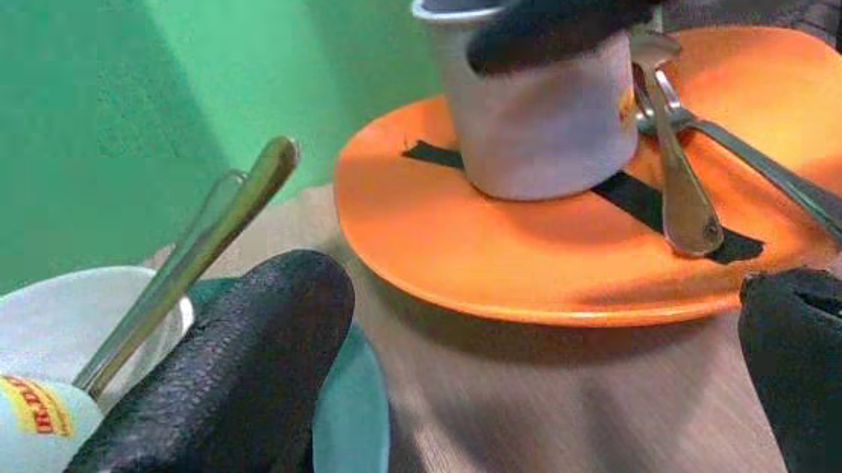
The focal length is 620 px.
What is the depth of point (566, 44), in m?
0.181
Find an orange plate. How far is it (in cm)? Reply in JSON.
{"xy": [571, 261], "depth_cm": 20.8}
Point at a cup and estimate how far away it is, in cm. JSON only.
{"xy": [543, 132], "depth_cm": 22.1}
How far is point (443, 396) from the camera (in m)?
0.243
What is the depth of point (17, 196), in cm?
32.9
